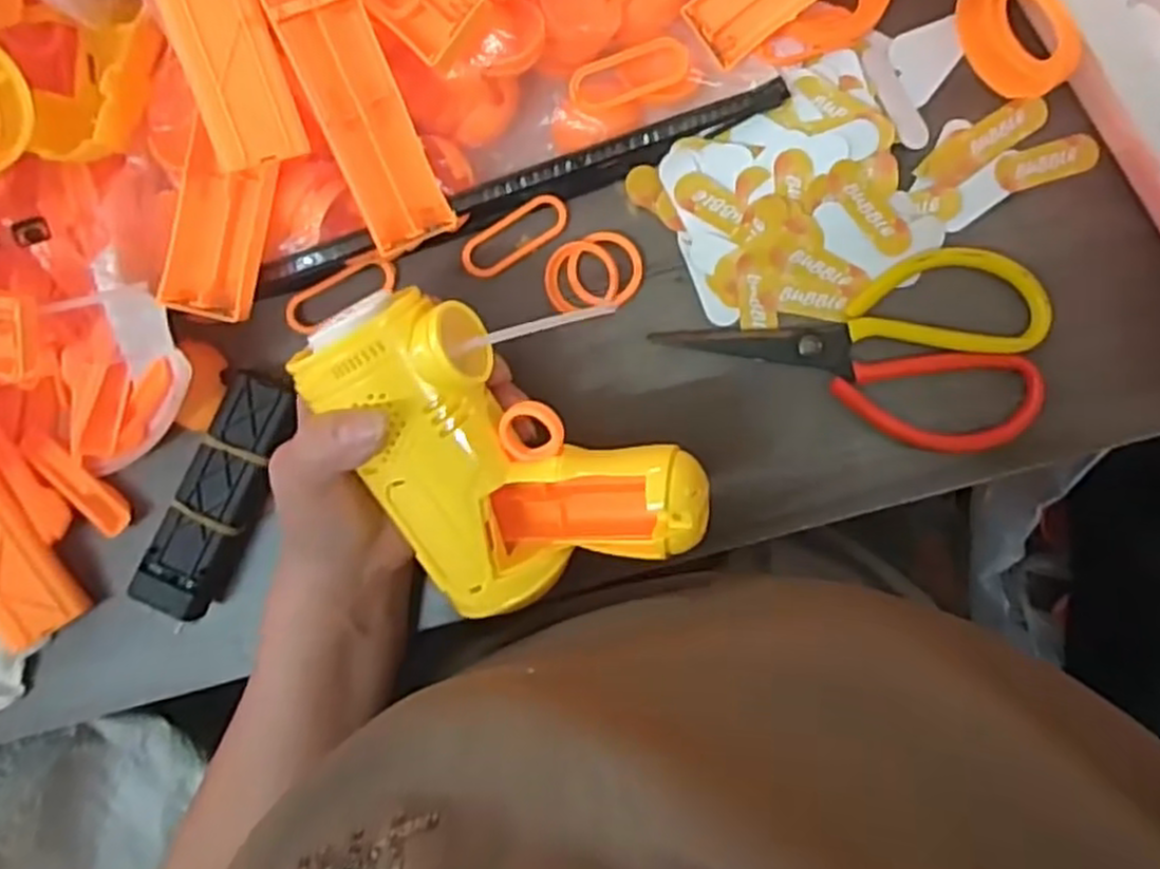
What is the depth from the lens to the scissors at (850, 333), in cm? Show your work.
Edges: (650, 338), (1052, 308)
Physical size parallel to the image plane ≈ 18.6 cm
Apparent size = sqrt((1052 - 650)^2 + (338 - 308)^2) = 403 px
Focal length ≈ 800 px
Depth = focal length * physical size / apparent size = 800 * 18.6 / 403 = 36.9 cm
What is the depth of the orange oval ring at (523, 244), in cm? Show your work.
Edges: (463, 269), (567, 204)
Physical size parallel to the image plane ≈ 5.8 cm
Apparent size = sqrt((567 - 463)^2 + (269 - 204)^2) = 123 px
Depth = focal length * physical size / apparent size = 800 * 5.8 / 123 = 37.7 cm
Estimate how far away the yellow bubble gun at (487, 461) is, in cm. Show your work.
Edges: (353, 303), (556, 583)
Physical size parallel to the image plane ≈ 13.1 cm
Apparent size = sqrt((556 - 353)^2 + (583 - 303)^2) = 346 px
Depth = focal length * physical size / apparent size = 800 * 13.1 / 346 = 30.3 cm
